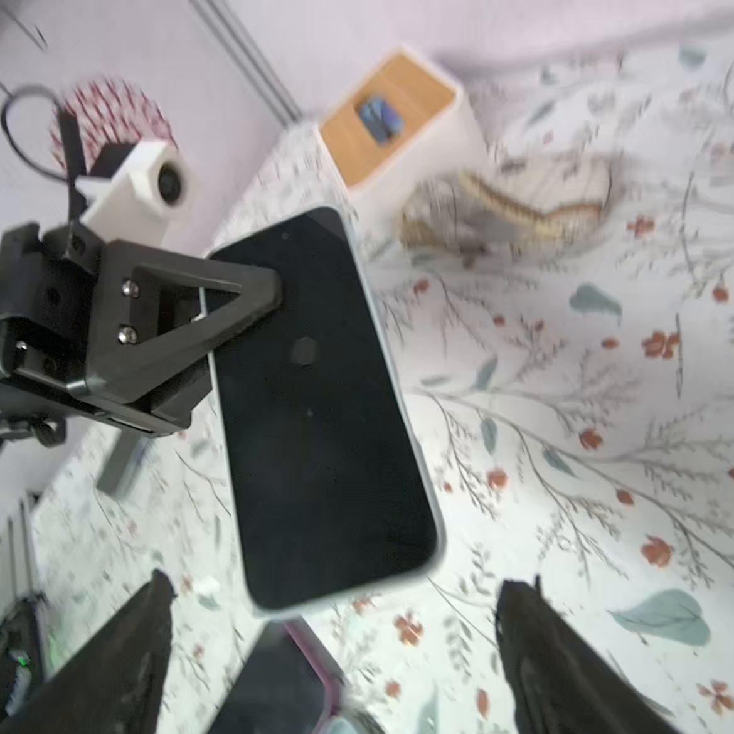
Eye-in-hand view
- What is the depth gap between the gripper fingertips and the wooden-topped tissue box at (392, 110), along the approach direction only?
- Roughly 40.2 centimeters.
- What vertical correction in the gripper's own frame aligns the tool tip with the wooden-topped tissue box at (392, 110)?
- Up 11.5 centimeters.
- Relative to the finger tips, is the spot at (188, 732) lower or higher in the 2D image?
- Lower.
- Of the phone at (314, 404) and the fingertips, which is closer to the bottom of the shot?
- The fingertips.
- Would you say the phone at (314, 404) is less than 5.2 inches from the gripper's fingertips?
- Yes.
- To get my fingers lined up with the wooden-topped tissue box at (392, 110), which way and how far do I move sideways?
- Right 4.9 centimeters.
